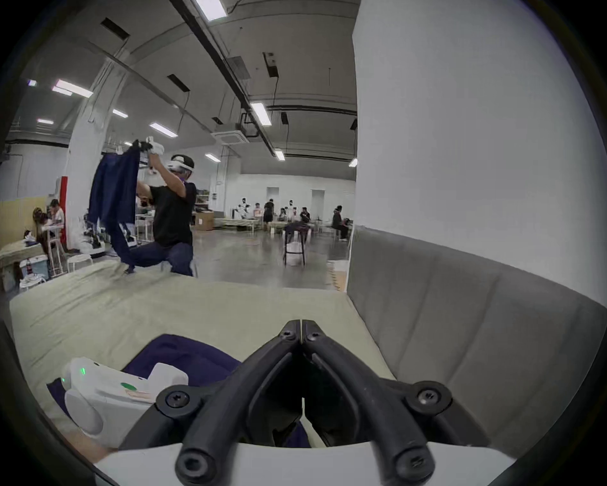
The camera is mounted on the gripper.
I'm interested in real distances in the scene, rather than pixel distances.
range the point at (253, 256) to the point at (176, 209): 2.52 m
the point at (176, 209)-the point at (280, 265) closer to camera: the point at (176, 209)
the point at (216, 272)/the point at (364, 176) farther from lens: the point at (216, 272)
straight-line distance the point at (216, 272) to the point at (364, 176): 2.37 m
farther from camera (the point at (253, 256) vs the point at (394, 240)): the point at (253, 256)
